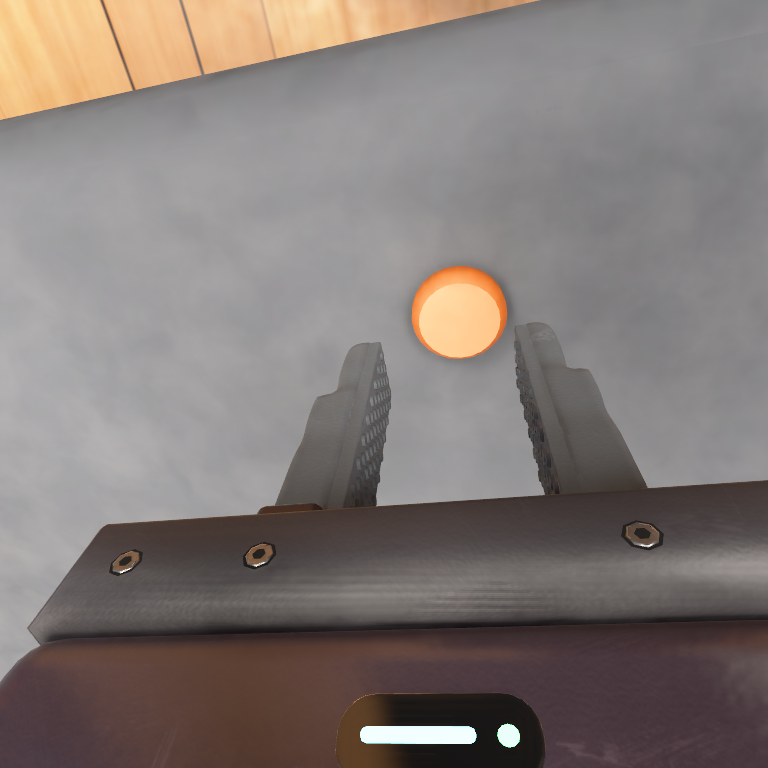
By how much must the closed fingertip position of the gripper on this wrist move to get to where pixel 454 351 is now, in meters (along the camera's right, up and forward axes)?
(0.016, 0.010, 0.110)

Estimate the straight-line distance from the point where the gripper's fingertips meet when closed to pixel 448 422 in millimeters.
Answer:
153

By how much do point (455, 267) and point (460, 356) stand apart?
4.5 cm

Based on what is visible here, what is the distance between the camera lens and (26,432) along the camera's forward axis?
1.135 ft

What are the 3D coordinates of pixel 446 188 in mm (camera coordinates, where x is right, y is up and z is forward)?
(29, 90, 246)

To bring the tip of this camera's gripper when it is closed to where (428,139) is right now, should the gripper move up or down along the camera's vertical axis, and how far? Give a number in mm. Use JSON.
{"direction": "up", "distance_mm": 103}

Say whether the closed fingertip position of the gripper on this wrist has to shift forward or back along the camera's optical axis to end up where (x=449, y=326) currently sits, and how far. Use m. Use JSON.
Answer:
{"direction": "forward", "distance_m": 0.103}

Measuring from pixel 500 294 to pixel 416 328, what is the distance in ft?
0.146

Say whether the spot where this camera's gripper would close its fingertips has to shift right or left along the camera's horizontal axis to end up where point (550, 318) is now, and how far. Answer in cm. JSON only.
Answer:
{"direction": "right", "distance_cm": 6.5}

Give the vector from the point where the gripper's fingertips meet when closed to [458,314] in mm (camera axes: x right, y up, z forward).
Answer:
(17, 28, 99)

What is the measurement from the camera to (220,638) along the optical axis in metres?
0.064

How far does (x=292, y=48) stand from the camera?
946 millimetres

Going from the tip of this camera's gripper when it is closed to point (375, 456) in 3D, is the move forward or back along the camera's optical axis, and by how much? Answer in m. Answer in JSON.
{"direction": "back", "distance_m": 0.028}

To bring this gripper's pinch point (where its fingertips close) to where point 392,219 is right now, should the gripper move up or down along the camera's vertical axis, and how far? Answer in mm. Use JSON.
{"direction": "up", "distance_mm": 72}

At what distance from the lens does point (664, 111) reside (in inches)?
8.83

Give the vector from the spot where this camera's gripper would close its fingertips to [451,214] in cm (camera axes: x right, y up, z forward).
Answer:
(1.2, 7.3, 8.9)

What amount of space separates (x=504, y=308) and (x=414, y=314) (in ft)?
0.146

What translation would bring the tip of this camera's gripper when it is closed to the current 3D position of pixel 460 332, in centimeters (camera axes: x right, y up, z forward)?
(1.8, 1.9, 10.4)

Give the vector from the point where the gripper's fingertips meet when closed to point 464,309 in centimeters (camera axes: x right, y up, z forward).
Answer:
(1.9, 3.0, 9.8)

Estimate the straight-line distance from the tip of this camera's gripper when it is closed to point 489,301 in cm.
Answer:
10.5
